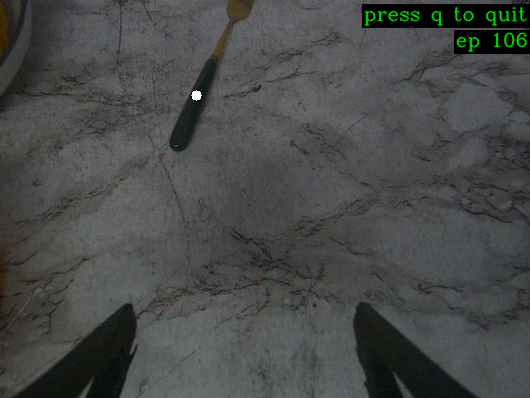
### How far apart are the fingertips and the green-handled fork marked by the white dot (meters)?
Around 0.16 m

